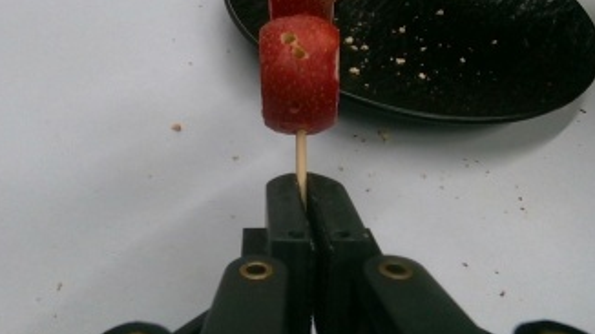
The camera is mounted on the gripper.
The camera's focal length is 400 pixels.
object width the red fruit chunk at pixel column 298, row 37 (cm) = 1.8
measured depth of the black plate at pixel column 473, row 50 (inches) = 8.6
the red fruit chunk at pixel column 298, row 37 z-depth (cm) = 9.0
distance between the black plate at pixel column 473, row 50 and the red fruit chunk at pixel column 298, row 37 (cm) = 17.5
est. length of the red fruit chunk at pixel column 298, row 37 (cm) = 2.6
